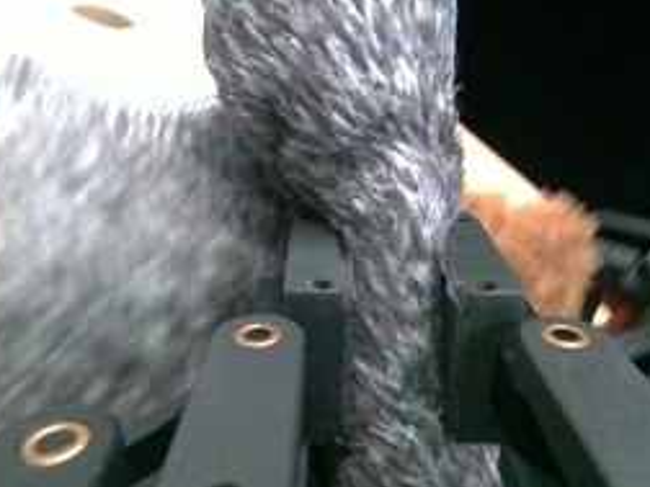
The actual distance between the spot at pixel (238, 83) and the spot at pixel (352, 55) is close to 0.021 m.
The spot at pixel (411, 295) lies at roughly 0.092 m from the camera.
Relative to the camera, the spot at pixel (303, 210) sits at a depth of 0.110 m.
Of the spot at pixel (238, 83) and the spot at pixel (153, 37), the more remote from the camera is the spot at pixel (153, 37).
In this image, the depth of the spot at pixel (150, 315) is roughly 0.114 m.
From the lens, the spot at pixel (352, 55) is about 0.095 m away.
The camera depth at the spot at pixel (336, 52) is 0.095 m.
